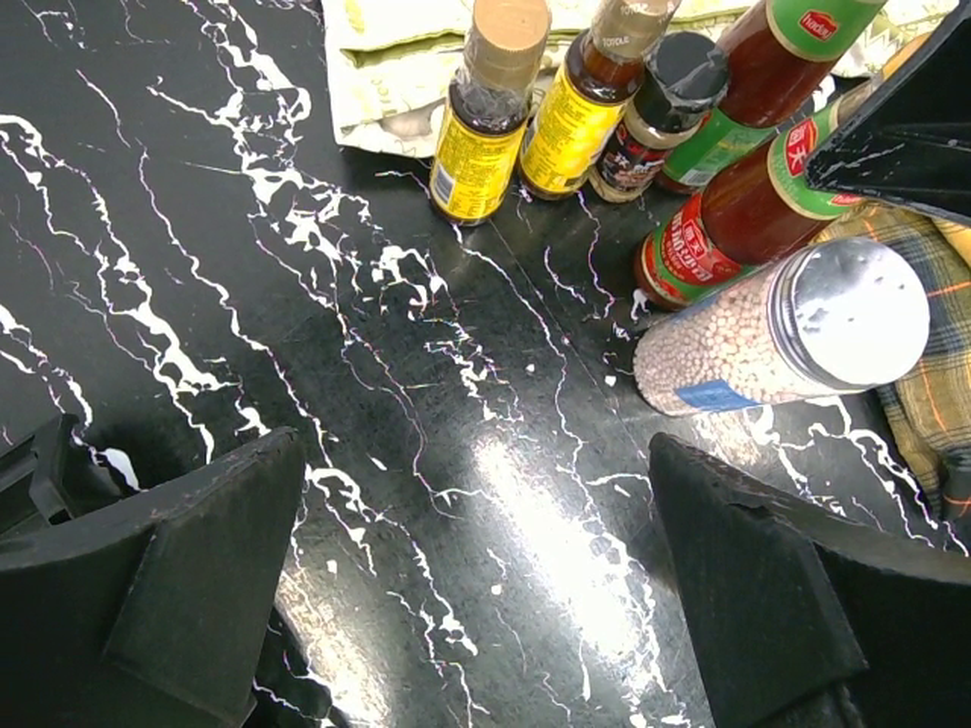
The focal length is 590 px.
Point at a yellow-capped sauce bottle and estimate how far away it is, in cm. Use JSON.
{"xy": [490, 90], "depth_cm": 22.9}
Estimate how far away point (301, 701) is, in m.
0.305
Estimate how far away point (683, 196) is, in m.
0.377
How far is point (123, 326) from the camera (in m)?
0.318
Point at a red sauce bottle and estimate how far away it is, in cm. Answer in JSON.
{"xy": [783, 46], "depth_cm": 25.2}
